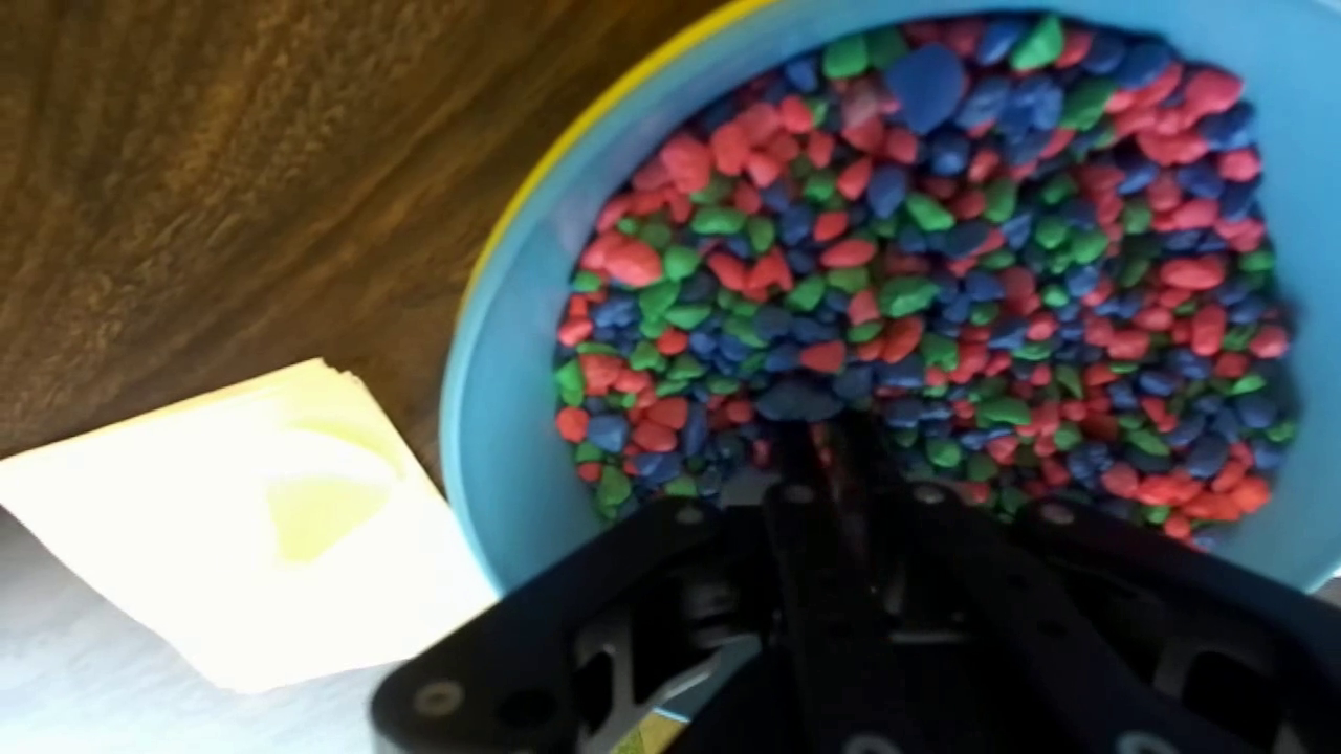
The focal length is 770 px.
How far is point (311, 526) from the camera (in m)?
0.238
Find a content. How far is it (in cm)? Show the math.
Location: (922, 284)
Opposite edges: (582, 254), (1273, 288)
Size in the image = √((1273 - 582)² + (288 - 254)²) = 692 px
Real size ≈ 13.3 cm
Depth = focal length · real size / size in the image = 770 · 13.3 / 692 = 14.8 cm
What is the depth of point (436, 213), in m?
0.181
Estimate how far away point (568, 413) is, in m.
0.162
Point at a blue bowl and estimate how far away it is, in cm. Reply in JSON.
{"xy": [514, 418], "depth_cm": 14.5}
